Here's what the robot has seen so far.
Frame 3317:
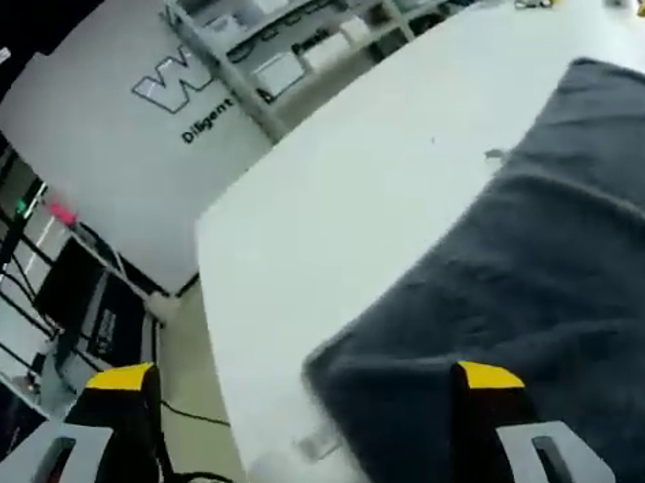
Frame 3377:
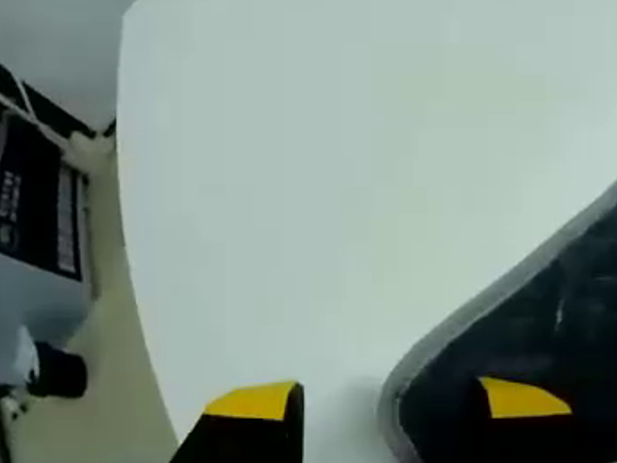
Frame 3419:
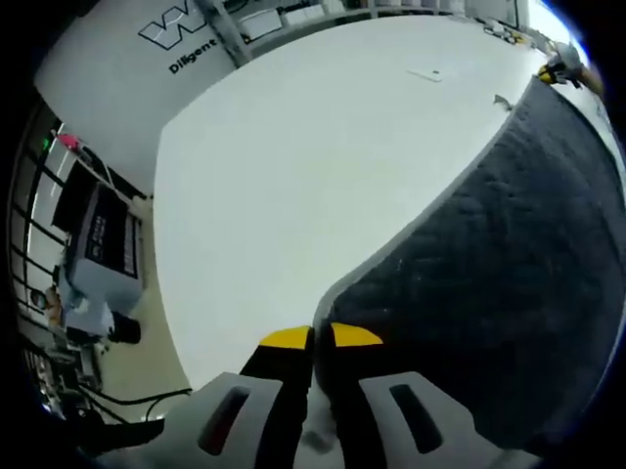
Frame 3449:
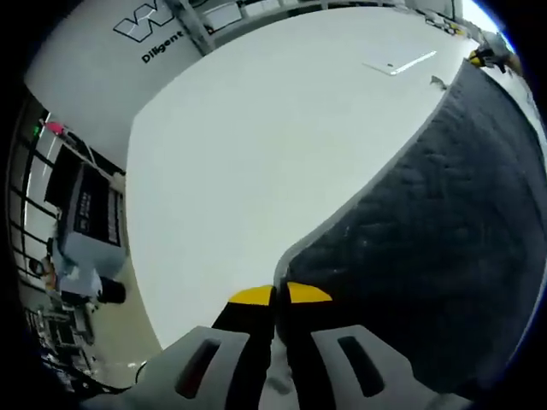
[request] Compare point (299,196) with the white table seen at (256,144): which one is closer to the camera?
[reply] Looks like point (299,196).
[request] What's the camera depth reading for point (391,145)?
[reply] It's 139 millimeters away.
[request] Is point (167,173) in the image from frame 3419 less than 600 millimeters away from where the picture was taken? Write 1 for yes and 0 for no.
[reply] 1
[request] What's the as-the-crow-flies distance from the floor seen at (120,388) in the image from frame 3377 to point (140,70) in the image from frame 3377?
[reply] It's about 1504 millimeters.
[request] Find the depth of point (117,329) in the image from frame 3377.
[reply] Roughly 1536 millimeters from the viewpoint.
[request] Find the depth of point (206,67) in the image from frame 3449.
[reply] Around 381 millimeters.
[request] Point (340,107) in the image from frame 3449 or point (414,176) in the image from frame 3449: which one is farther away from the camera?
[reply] Point (340,107) in the image from frame 3449 lies farther out.
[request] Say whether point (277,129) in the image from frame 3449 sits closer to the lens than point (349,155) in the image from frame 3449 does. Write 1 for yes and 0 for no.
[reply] 0
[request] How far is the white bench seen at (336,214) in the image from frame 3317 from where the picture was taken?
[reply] Around 449 millimeters.
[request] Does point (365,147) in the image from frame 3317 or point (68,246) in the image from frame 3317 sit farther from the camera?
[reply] Point (68,246) in the image from frame 3317, I'd say.
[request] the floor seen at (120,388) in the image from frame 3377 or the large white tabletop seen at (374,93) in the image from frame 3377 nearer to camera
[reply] Should be the large white tabletop.
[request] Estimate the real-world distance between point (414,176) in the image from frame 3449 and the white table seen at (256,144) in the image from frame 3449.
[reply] Just about 160 millimeters.
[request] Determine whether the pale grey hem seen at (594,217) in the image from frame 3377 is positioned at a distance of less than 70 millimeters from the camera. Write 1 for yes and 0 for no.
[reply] 0
